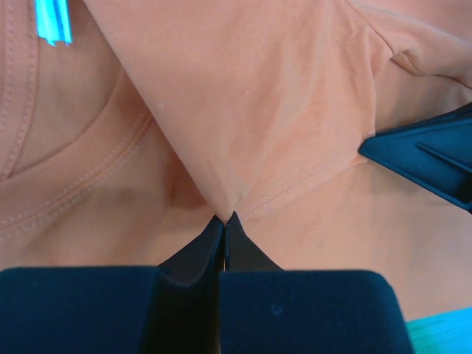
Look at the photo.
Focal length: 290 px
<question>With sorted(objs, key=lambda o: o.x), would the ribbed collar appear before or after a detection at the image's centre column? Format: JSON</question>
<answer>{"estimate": "before"}</answer>
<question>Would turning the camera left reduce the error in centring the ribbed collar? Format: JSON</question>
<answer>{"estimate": "yes"}</answer>
